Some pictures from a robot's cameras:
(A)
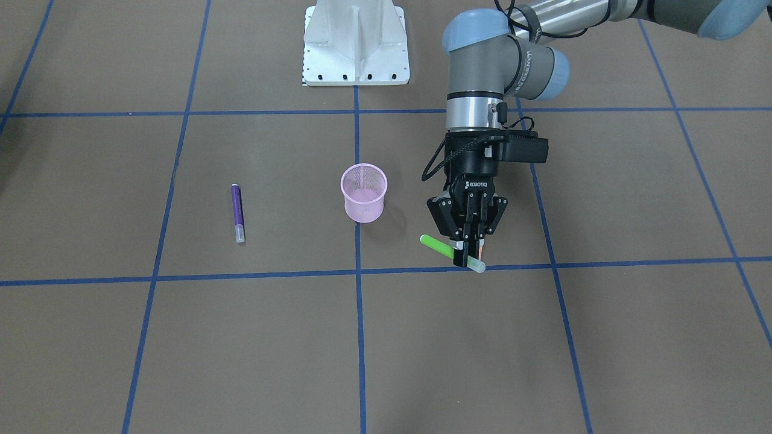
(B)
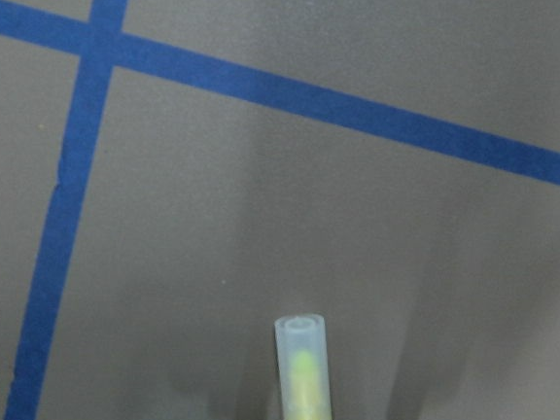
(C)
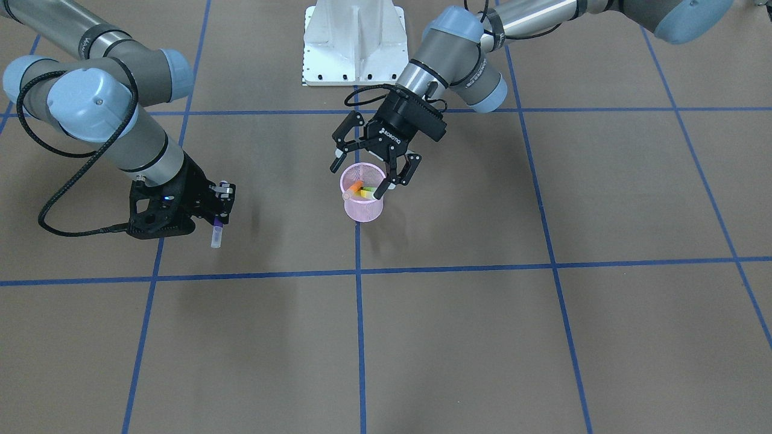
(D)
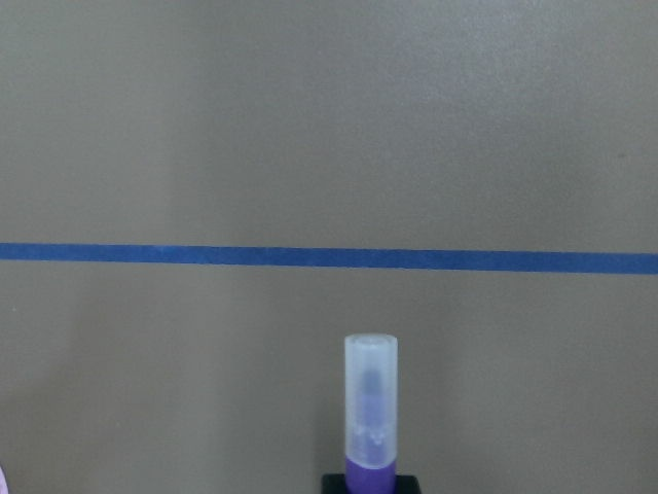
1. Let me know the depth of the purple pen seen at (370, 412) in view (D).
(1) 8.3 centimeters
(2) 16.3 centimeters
(2)
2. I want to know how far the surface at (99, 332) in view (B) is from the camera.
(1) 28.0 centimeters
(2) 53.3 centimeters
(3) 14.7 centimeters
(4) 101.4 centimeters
(3)
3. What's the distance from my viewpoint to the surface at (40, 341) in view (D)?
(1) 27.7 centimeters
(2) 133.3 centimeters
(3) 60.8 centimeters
(1)
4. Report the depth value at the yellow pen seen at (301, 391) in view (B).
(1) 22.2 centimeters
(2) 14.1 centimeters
(2)
